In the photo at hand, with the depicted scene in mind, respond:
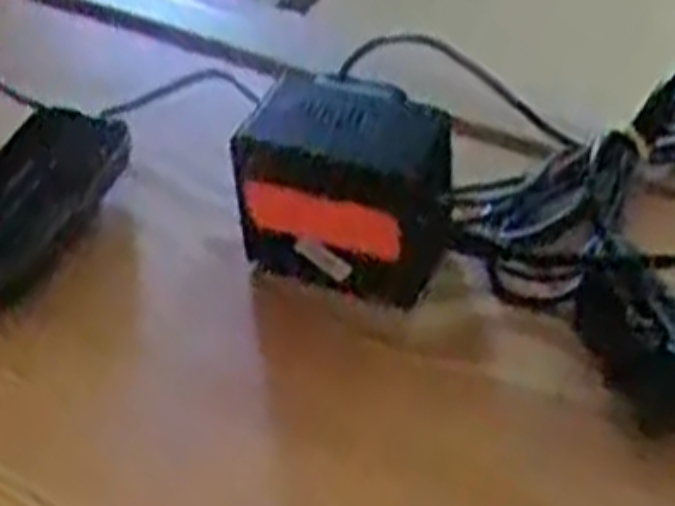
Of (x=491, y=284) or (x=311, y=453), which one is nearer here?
(x=311, y=453)

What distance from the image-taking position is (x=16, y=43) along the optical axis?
2.402 feet

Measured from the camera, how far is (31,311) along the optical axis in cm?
54.7

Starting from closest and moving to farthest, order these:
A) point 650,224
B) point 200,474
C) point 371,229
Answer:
1. point 200,474
2. point 371,229
3. point 650,224

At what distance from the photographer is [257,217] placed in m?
0.55

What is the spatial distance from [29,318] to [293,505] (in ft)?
0.47

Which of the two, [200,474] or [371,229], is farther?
[371,229]

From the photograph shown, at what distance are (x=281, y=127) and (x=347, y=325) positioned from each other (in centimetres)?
8.5

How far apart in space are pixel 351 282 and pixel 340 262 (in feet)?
0.03

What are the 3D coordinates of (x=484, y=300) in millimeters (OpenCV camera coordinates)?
(60, 19, 552)

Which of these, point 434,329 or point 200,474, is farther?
point 434,329

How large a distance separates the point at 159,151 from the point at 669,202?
0.23 m

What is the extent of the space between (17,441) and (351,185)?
0.16 m

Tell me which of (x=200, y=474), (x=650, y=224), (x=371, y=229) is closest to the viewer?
(x=200, y=474)

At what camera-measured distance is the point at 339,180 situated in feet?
1.73

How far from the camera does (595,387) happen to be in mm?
504

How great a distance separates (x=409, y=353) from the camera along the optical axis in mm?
539

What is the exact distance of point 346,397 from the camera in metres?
0.52

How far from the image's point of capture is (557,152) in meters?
0.60

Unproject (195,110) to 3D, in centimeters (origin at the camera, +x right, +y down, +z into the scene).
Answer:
(-6.6, -6.6, 61.8)

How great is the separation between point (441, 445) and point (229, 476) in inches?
3.17

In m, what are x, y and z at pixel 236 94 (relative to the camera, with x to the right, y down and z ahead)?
(-0.045, -0.071, 0.598)

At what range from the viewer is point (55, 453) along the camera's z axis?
500mm
